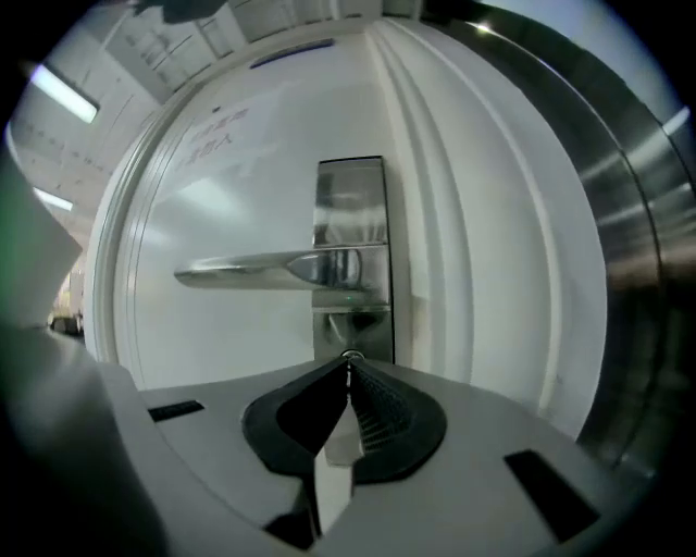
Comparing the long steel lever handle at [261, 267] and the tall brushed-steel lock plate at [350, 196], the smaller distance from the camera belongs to the long steel lever handle.
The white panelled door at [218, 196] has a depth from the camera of 17.5 centimetres.
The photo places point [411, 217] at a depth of 12.9 centimetres.
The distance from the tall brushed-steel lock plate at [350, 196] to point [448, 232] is 9.1 centimetres.
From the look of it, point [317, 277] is 7.7 centimetres from the camera.
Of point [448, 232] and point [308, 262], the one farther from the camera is point [448, 232].
